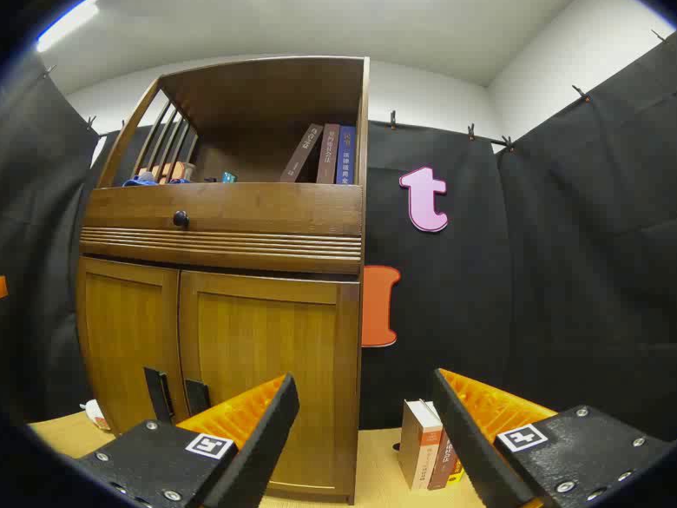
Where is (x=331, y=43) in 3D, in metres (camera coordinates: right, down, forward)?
(-0.105, -2.041, 1.741)

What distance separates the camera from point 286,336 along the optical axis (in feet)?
1.26

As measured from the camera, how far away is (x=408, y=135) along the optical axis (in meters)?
1.08

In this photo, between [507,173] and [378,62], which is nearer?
[507,173]

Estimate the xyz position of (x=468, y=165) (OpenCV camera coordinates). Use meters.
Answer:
(0.559, -0.435, 1.055)

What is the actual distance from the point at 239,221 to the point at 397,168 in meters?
0.80

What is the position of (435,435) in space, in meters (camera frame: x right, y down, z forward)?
(0.176, 0.400, 0.404)

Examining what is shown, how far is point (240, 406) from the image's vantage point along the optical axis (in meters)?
0.10

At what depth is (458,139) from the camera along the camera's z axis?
109.8 centimetres

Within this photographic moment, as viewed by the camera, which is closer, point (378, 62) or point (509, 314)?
point (509, 314)

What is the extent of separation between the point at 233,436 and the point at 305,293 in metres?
0.31

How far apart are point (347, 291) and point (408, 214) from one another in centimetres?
67.8

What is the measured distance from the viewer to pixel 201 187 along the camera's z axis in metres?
0.41

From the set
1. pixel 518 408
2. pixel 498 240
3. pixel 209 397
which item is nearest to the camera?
pixel 518 408

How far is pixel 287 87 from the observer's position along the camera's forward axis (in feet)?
2.08

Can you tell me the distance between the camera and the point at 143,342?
378 millimetres

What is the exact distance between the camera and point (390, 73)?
193.5cm

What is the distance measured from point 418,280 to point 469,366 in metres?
0.43

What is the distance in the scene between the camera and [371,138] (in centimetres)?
105.6

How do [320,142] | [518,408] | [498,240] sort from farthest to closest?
[498,240], [320,142], [518,408]

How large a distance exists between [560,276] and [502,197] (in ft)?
1.54

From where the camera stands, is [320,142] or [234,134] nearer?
[320,142]

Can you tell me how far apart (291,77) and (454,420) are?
0.81m
